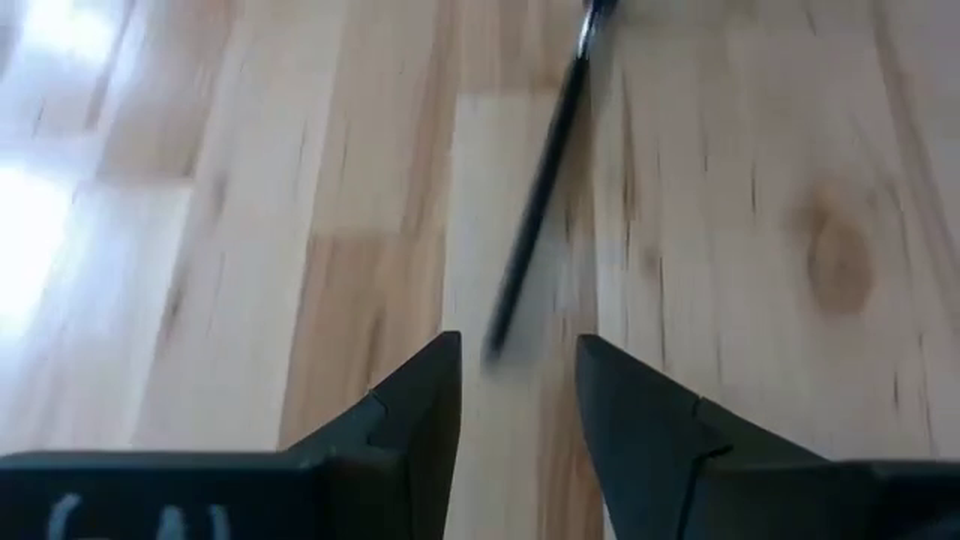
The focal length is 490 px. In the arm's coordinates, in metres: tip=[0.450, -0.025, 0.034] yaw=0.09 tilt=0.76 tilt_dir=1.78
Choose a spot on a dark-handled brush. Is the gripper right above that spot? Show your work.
Dark-handled brush: pixel (548, 173)
Going straight down, the gripper lands at: (530, 379)
Error right in the image ≈ 0.008 m
Error up in the image ≈ 0.062 m
Image right, in the arm's axes = (cos(yaw), sin(yaw)) = (cos(0.09), sin(0.09)) = (0.996, 0.090)
Image up, in the arm's axes = (-sin(yaw), cos(yaw)) = (-0.090, 0.996)
Move = error right × image right + error up × image up = 0.008 × (0.996, 0.090) + 0.062 × (-0.090, 0.996) = (0.002, 0.062) m
Target = tip + move = (0.450, -0.025) + (0.002, 0.062) = (0.452, 0.037) m
Length of the move = √(0.002² + 0.062²) = 0.062 m
Lined up (within 0.02 m)? 0.062 ≥ 0.02, so no
